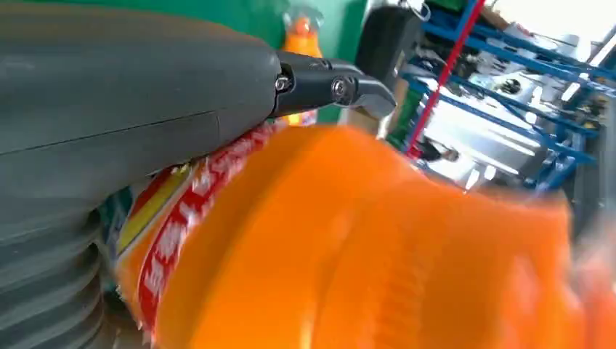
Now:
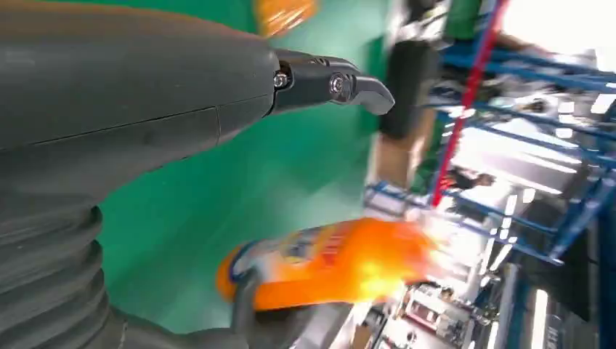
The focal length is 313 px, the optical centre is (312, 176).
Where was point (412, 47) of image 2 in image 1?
[394, 13]
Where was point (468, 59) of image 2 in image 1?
[451, 31]
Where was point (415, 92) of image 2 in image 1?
[392, 59]
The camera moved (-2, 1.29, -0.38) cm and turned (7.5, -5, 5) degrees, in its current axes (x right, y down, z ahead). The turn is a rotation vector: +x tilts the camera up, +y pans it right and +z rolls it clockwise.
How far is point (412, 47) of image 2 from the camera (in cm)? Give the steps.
In image 1: (394, 13)
Lens distortion: small
With the camera's turn undone = (394, 13) rotated by (-7.5, 5, -5) degrees = (406, 51)
Disparity in x = 406 − 412 = -6 px, too small to triangulate
Depth ≈ 83.3 cm
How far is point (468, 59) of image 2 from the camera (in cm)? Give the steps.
In image 1: (451, 31)
Lens distortion: small
With the camera's turn undone = (451, 31) rotated by (-7.5, 5, -5) degrees = (465, 61)
Disparity in x = 465 − 468 = -3 px, too small to triangulate
Depth ≈ 242.2 cm
